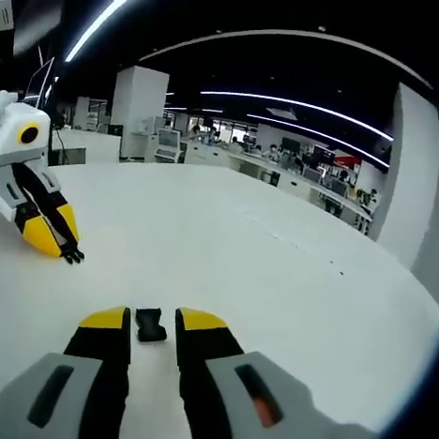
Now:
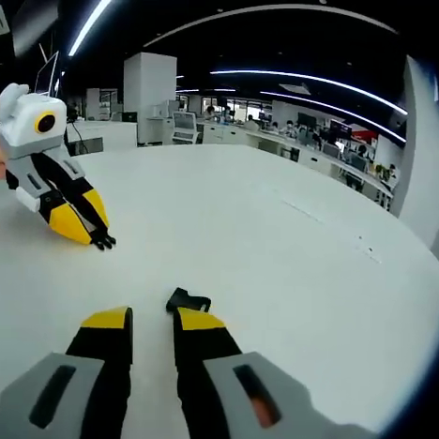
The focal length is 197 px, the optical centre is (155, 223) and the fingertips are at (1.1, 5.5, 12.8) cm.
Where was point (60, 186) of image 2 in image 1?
[36, 198]
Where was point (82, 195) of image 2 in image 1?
[56, 209]
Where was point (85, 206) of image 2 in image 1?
[58, 220]
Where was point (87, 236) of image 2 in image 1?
[57, 249]
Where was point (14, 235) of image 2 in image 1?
out of view
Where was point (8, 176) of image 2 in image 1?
out of view
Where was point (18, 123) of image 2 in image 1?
[3, 131]
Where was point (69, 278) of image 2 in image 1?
[39, 288]
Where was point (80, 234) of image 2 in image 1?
[50, 246]
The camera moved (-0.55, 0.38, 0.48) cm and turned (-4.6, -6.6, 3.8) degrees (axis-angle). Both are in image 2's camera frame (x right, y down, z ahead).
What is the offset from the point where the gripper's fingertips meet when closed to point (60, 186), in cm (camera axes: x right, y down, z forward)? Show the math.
Same point in image 1: (36, 198)
Lens distortion: too large to triangulate
Depth ≈ 21.9 cm
Right of the camera ≈ -11.7 cm
Down from the camera ≈ -4.5 cm
Offset = (right, down, depth) − fingertips = (-11.7, -4.5, 21.9) − (1.1, 5.5, 12.8) = (-12.8, -10.0, 9.1) cm
Between the fingers? no
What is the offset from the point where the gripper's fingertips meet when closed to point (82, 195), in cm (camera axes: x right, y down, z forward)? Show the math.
Same point in image 1: (56, 209)
Lens distortion: too large to triangulate
Depth ≈ 21.4 cm
Right of the camera ≈ -8.5 cm
Down from the camera ≈ -3.2 cm
Offset = (right, down, depth) − fingertips = (-8.5, -3.2, 21.4) − (1.1, 5.5, 12.8) = (-9.6, -8.7, 8.6) cm
Between the fingers? no
